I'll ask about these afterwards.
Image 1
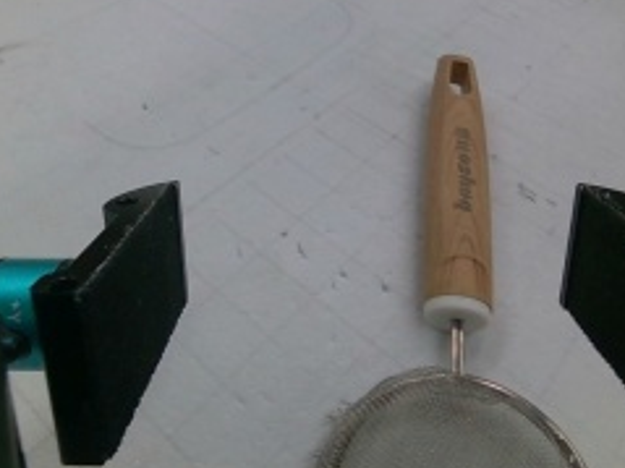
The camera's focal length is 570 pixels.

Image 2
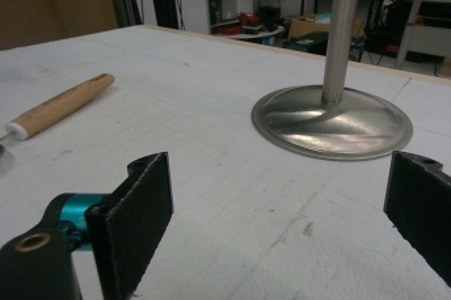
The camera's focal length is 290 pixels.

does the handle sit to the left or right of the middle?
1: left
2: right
1

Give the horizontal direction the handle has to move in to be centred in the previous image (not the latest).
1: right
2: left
2

